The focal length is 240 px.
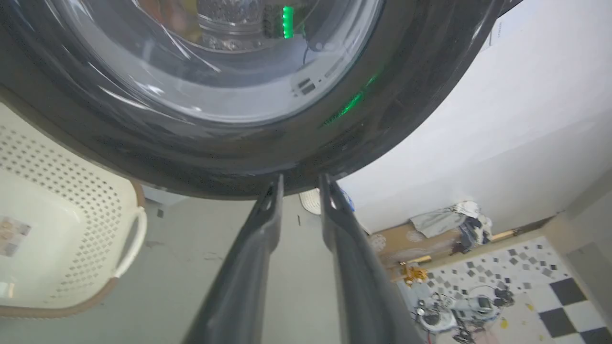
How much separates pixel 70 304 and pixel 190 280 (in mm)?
262

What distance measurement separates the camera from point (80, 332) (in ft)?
1.200

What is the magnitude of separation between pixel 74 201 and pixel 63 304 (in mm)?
176

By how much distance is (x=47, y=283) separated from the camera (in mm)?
352

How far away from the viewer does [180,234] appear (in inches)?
24.23

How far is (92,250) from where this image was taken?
0.424 metres

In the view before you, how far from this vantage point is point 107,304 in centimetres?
41.7

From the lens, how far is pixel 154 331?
465mm

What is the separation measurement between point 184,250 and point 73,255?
0.782ft

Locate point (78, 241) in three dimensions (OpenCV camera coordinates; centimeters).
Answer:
(-42.0, 13.9, 41.4)

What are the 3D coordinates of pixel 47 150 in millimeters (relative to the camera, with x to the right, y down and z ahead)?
(-408, -25, 350)

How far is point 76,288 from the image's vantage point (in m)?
0.374

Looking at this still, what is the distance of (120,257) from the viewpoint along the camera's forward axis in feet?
1.369

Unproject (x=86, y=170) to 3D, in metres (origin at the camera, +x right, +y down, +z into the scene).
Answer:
(-0.374, 0.008, 0.388)

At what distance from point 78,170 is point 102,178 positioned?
0.037 metres

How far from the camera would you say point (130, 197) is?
431mm
